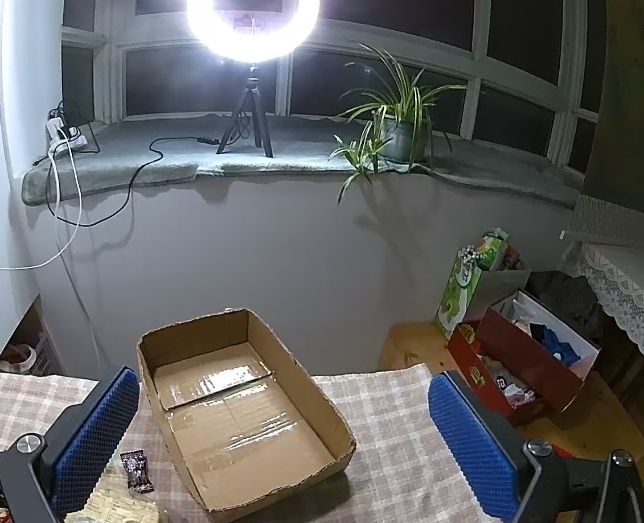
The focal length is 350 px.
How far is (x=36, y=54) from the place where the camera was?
1.744 ft

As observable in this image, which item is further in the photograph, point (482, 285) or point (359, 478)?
point (482, 285)

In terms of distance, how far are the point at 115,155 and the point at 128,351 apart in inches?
20.45

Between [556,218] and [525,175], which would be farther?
[525,175]

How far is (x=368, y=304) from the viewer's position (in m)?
0.910

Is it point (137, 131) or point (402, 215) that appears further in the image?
point (137, 131)

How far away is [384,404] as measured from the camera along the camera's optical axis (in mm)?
433

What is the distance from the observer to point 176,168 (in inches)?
25.05

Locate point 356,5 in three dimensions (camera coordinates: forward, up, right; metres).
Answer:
(1.164, 1.048, 0.174)

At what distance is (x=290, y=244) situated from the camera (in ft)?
2.553

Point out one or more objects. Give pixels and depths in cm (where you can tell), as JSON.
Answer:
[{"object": "green bag", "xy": [473, 276], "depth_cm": 83.1}, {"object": "empty cardboard box", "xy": [245, 412], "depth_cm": 39.2}, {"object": "red box", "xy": [524, 367], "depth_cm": 69.0}, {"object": "potted plant", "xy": [399, 122], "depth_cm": 66.6}, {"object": "ring light", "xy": [254, 3]}]

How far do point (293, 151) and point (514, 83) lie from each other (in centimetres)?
140.1

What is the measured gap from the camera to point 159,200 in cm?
66.5

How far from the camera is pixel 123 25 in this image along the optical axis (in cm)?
98.1

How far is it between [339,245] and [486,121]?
49.80 inches

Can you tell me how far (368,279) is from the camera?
87.1 cm

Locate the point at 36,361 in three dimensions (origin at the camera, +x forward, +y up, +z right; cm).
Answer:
(66.5, -26.2, -73.7)

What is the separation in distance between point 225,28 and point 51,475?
0.768m
